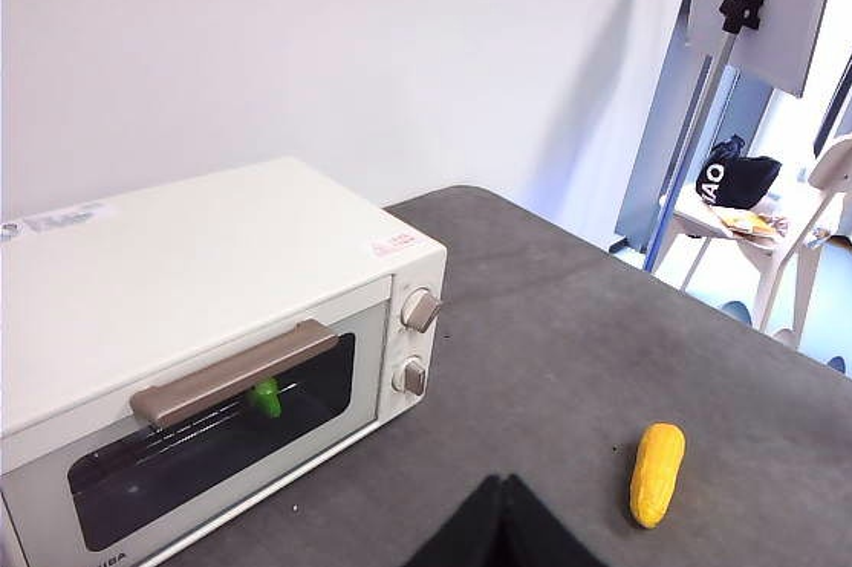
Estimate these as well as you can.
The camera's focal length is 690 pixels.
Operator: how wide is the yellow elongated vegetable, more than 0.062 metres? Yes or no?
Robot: no
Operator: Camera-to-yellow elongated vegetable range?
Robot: The range from the camera to the yellow elongated vegetable is 0.700 metres.
